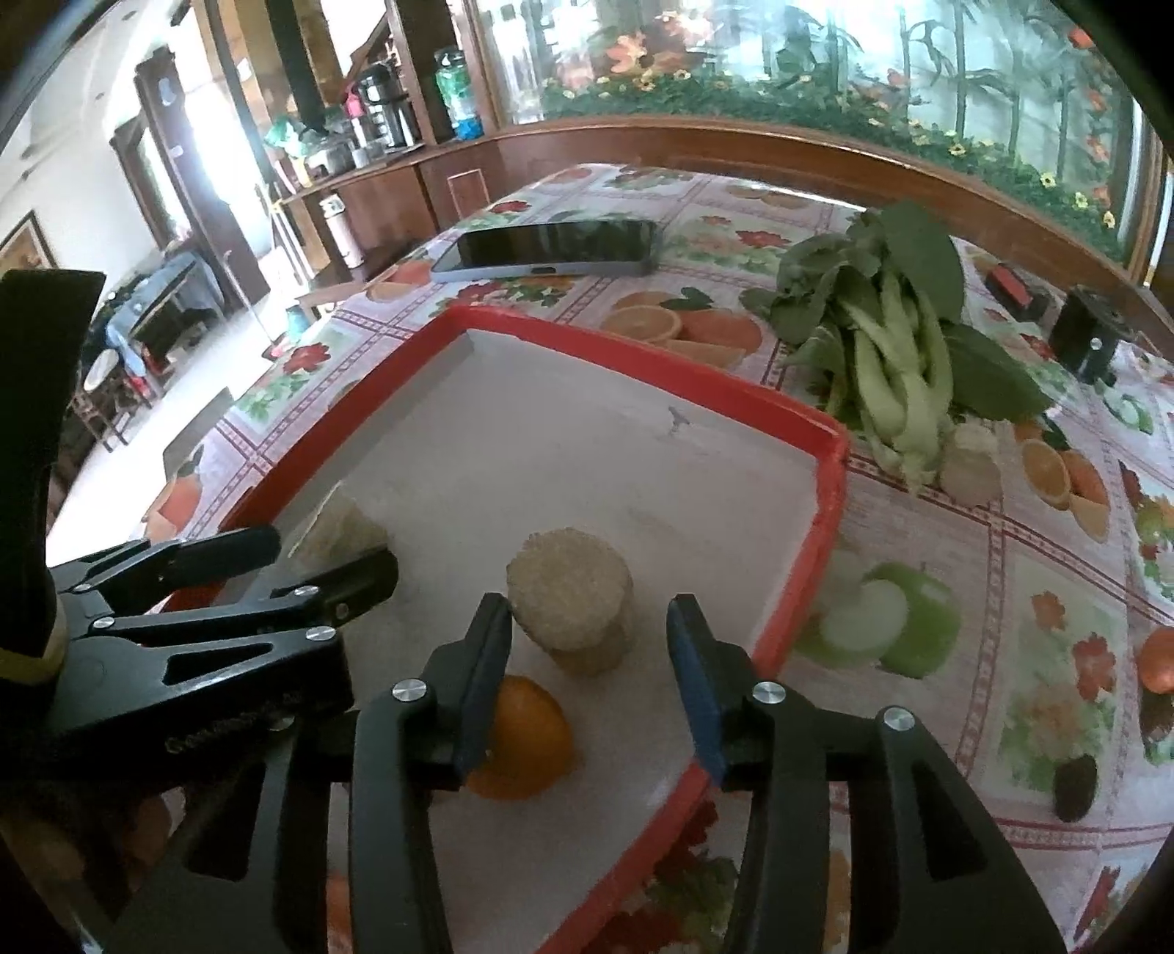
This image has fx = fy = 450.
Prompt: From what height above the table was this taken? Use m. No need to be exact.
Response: Approx. 0.14 metres.

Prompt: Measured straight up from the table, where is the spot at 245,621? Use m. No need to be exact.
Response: Approx. 0.06 metres.

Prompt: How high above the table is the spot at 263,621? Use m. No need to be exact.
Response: Approx. 0.06 metres.

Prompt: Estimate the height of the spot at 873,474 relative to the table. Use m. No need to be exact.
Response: Approx. 0.00 metres.

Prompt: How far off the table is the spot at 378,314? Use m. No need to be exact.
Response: Approx. 0.00 metres.

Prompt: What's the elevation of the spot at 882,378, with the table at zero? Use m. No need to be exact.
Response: Approx. 0.03 metres.

